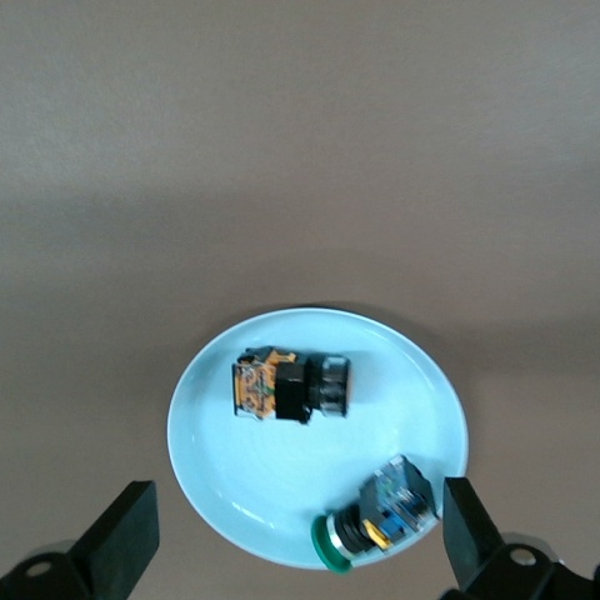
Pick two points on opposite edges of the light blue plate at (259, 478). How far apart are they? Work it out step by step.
True size ≈ 18.2 cm
Edges: (185, 492), (439, 370)
Size in pixels = √((439 − 185)² + (492 − 370)²) = 282 px
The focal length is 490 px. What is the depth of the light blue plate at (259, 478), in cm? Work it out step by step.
Distance from the camera = focal length × true size ÷ size in pixels = 490 × 18.2 ÷ 282 = 31.6 cm
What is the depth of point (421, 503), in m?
0.288
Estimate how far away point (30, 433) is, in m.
0.328
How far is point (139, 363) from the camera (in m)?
0.308
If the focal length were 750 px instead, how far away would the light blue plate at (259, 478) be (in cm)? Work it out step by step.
Distance from the camera = focal length × true size ÷ size in pixels = 750 × 18.2 ÷ 282 = 48.4 cm
